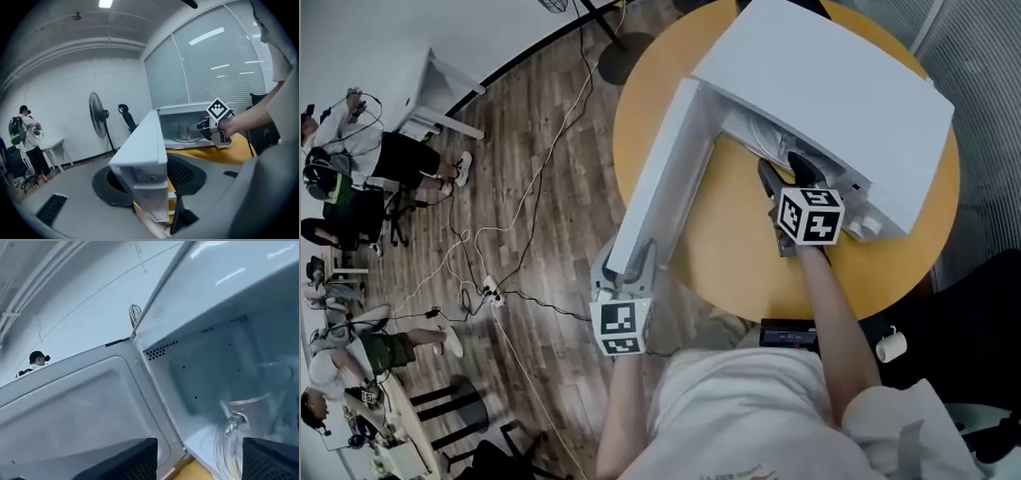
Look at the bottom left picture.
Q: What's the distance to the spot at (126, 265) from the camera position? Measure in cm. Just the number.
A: 202.3
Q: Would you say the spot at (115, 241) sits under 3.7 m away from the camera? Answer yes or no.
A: yes
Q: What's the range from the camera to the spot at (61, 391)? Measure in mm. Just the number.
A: 202
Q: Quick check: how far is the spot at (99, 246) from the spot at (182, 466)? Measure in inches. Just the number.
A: 113.0
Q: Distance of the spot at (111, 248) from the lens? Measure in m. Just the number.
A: 2.091
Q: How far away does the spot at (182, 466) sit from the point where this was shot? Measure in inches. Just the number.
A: 10.1
